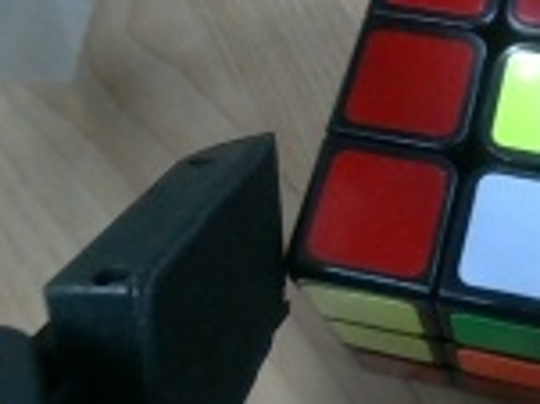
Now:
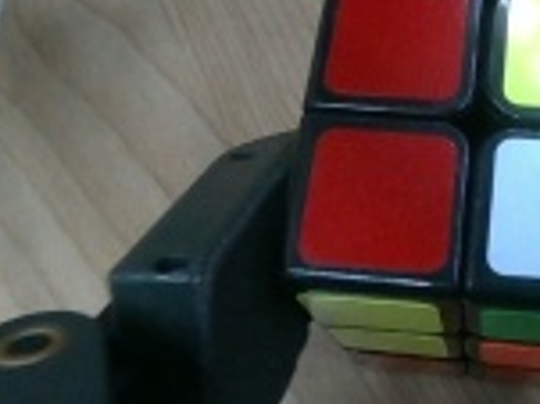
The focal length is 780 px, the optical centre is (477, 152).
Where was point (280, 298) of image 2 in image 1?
on the gripper
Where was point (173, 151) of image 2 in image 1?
hidden
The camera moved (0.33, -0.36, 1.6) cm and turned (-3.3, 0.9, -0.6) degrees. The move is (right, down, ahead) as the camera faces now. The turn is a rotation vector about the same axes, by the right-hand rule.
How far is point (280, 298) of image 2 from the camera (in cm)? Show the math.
In image 1: it moves with the camera, so can't triangulate
Depth ~ 8.2 cm
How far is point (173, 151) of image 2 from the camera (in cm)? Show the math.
In image 1: hidden, so can't triangulate
Depth ~ 14.2 cm
